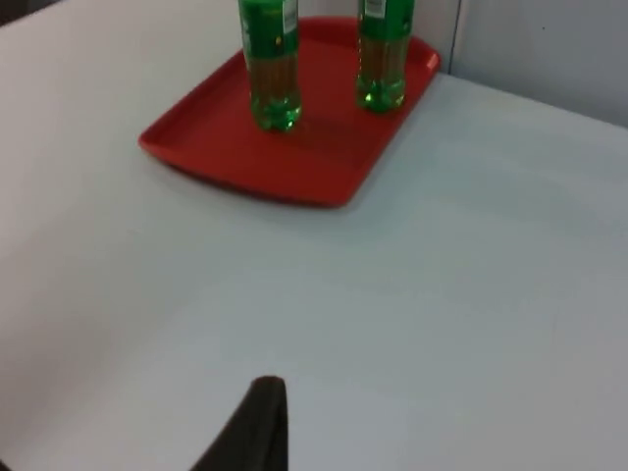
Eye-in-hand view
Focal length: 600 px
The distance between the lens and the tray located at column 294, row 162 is 66 centimeters.
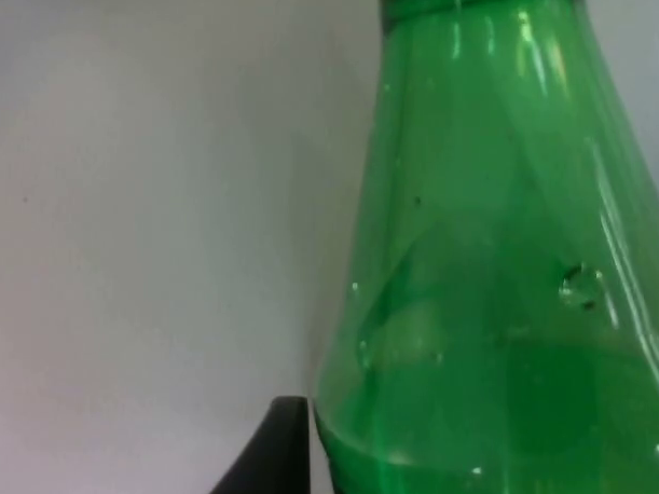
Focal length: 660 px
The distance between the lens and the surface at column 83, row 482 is 14 centimeters.
